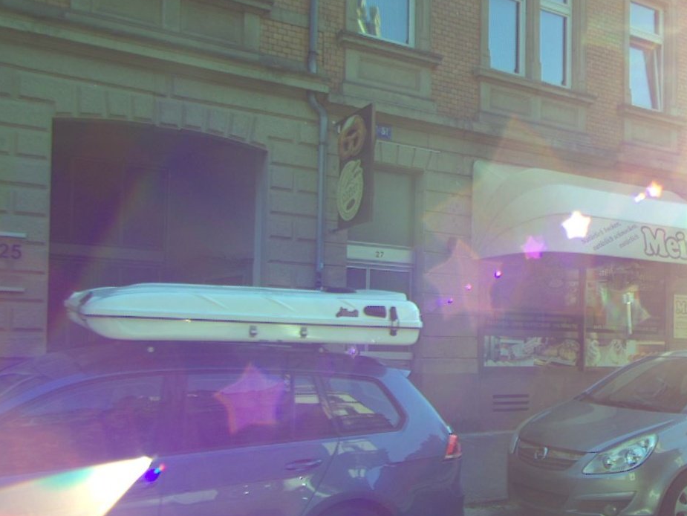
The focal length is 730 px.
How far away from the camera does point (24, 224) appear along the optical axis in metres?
8.23

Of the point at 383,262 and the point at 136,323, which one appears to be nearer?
the point at 136,323

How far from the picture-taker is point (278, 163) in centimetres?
959

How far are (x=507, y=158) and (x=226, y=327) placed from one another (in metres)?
8.22

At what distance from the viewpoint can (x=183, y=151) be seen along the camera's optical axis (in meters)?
12.5

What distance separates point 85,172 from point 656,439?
35.7 ft

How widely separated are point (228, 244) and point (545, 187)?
4.68 m

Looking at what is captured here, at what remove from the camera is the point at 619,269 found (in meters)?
13.7

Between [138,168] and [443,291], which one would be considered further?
[138,168]

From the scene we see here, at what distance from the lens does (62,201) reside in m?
12.5

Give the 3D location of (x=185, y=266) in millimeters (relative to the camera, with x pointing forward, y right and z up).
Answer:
(12222, -2570, -153)

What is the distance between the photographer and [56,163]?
1296 centimetres

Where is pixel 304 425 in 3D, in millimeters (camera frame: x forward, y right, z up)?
(4357, -229, -970)

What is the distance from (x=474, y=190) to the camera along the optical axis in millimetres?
10771

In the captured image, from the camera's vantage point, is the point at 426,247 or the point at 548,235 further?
the point at 426,247

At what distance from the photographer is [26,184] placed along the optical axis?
27.3 ft

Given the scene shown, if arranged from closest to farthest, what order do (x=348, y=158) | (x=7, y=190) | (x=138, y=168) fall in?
(x=7, y=190) → (x=348, y=158) → (x=138, y=168)

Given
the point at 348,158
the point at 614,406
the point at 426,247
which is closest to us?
the point at 614,406

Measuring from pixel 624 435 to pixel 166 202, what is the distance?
378 inches

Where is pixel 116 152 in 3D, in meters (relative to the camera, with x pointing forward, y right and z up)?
(12.67, -3.74, 1.66)

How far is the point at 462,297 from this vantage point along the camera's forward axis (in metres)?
10.7

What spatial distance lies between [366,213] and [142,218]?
5693 millimetres

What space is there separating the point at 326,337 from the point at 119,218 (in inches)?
376
